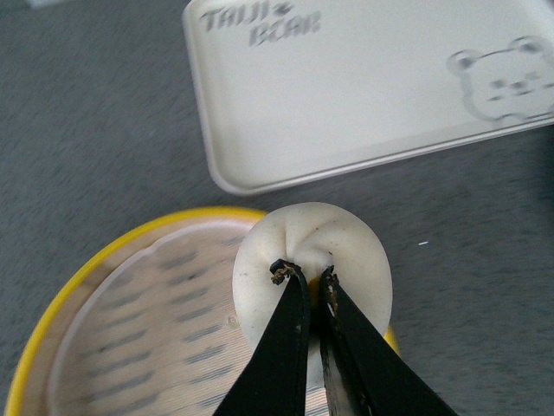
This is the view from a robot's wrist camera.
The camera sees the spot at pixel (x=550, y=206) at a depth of 285 mm.
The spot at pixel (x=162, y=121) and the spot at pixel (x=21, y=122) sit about 145 mm from each other.
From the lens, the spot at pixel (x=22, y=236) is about 290 mm away.
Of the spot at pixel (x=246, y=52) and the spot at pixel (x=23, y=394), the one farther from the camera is the spot at pixel (x=246, y=52).
